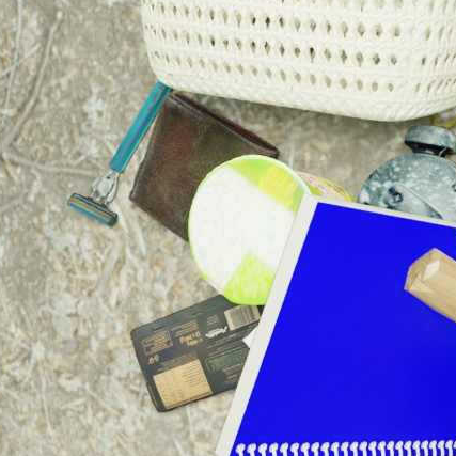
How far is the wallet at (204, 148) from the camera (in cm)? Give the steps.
Opposite edges: (227, 119), (163, 226)
True size ≈ 9.7 cm
Apparent size = √((227 − 163)² + (226 − 119)²) = 125 px
Focal length ≈ 980 px
Distance = focal length × true size ÷ apparent size = 980 × 9.7 ÷ 125 = 76.0 cm
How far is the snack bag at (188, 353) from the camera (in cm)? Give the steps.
Opposite edges: (135, 355), (262, 309)
True size ≈ 10.6 cm
Apparent size = √((262 − 135)² + (355 − 309)²) = 135 px
Distance = focal length × true size ÷ apparent size = 980 × 10.6 ÷ 135 = 76.9 cm
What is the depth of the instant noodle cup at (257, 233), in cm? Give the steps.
Opposite edges: (333, 181), (230, 302)
True size ≈ 11.1 cm
Apparent size = √((333 − 230)² + (302 − 181)²) = 159 px
Distance = focal length × true size ÷ apparent size = 980 × 11.1 ÷ 159 = 68.4 cm
